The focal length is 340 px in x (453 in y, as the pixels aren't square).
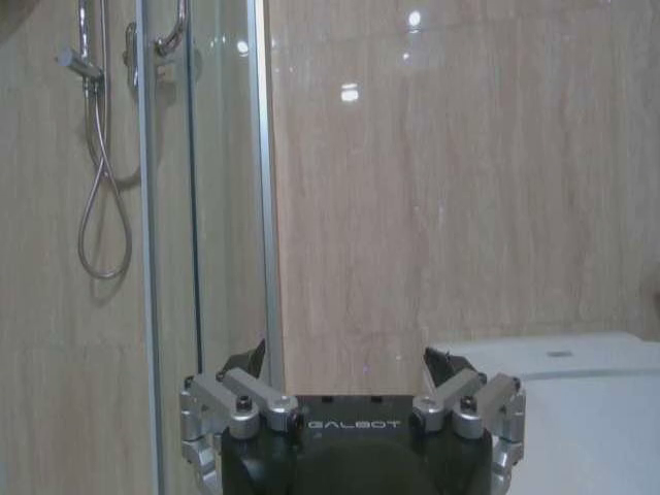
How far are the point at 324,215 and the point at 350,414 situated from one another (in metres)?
0.787

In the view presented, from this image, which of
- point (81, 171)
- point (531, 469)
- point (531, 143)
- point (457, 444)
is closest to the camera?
point (457, 444)

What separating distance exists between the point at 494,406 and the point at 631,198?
1011 millimetres

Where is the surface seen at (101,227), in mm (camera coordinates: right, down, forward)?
(-686, -59, 991)

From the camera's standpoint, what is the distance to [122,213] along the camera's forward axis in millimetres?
974

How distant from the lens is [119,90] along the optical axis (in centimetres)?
98.7

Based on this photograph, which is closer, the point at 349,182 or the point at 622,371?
the point at 622,371

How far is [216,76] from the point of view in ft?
2.157

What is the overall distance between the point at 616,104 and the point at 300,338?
0.936 metres

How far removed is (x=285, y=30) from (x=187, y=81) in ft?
1.640

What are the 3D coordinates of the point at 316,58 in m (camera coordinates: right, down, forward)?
(-0.045, -0.409, 0.929)

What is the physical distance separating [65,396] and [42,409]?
7.7 cm

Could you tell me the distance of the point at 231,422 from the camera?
121mm

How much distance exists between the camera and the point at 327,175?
2.984 ft

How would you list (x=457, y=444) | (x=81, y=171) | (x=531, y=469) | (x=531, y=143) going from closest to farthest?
(x=457, y=444), (x=531, y=469), (x=531, y=143), (x=81, y=171)

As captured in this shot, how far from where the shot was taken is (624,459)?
493 millimetres

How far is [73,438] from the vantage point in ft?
3.194

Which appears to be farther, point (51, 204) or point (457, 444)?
point (51, 204)

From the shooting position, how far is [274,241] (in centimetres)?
91.0

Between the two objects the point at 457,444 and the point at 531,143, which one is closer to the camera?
the point at 457,444

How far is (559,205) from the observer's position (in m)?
0.860

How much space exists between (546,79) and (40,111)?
4.828 ft

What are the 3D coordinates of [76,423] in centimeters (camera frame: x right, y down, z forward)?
(-74.7, 37.2, 97.5)
